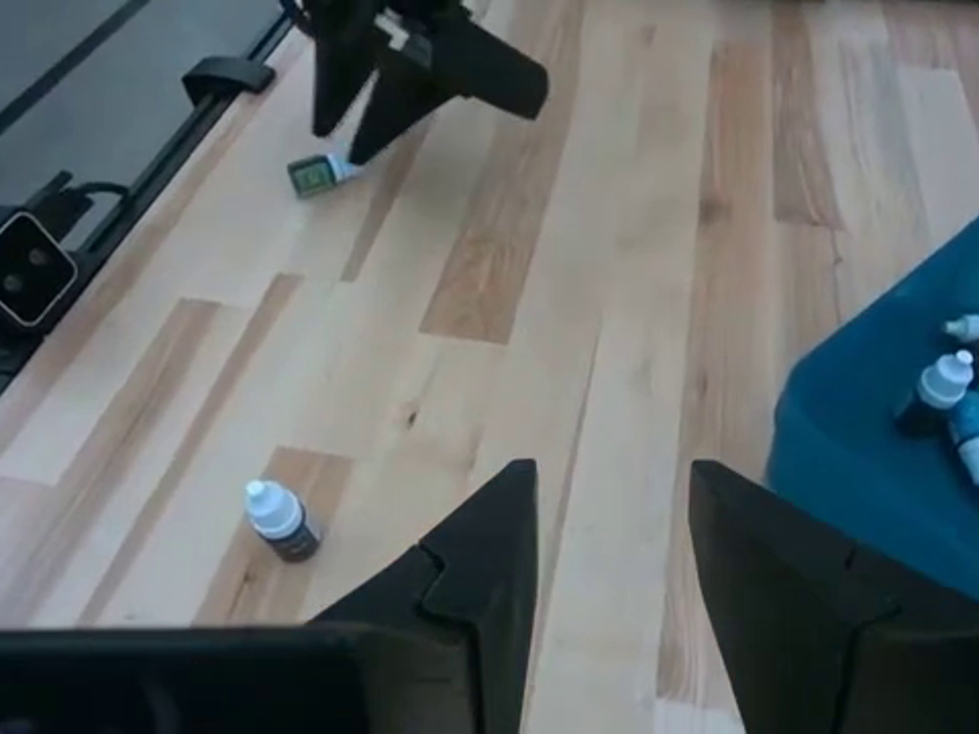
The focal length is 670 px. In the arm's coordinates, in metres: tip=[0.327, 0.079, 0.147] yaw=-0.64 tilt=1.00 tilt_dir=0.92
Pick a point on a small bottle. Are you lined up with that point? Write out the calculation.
Small bottle: pixel (274, 508)
Going straight down, the gripper lands at: (569, 689)
Error right in the image: about -0.109 m
Error up in the image: about 0.052 m
Image right, in the arm's axes = (cos(yaw), sin(yaw)) = (cos(-0.64), sin(-0.64)) = (0.802, -0.597)
Image up, in the arm's axes = (-sin(yaw), cos(yaw)) = (0.597, 0.802)
Move = error right * image right + error up * image up = -0.109 * (0.802, -0.597) + 0.052 * (0.597, 0.802) = (-0.056, 0.107) m
Goal = tip + move = (0.327, 0.079) + (-0.056, 0.107) = (0.271, 0.186) m
Distance to move = sqrt((-0.056)^2 + 0.107^2) = 0.121 m
Lined up (within 0.02 m)? 0.121 >= 0.02, so no
